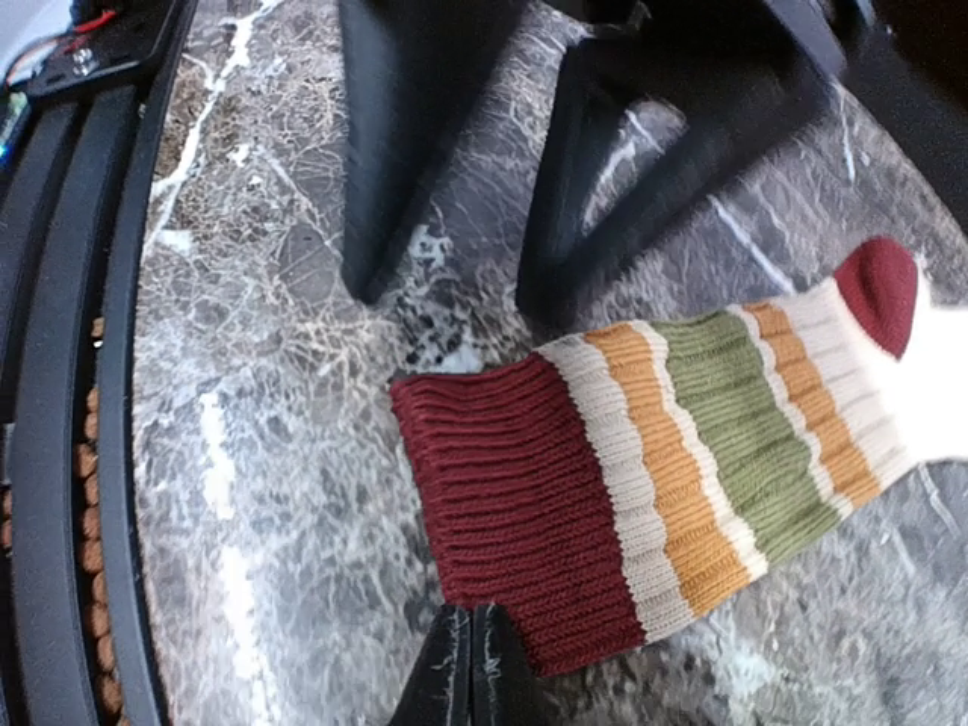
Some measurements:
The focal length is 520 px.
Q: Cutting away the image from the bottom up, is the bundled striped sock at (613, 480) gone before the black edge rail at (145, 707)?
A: no
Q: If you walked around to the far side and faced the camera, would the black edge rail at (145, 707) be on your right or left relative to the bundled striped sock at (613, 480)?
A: right
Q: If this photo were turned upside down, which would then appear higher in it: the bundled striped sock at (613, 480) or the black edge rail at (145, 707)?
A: the black edge rail
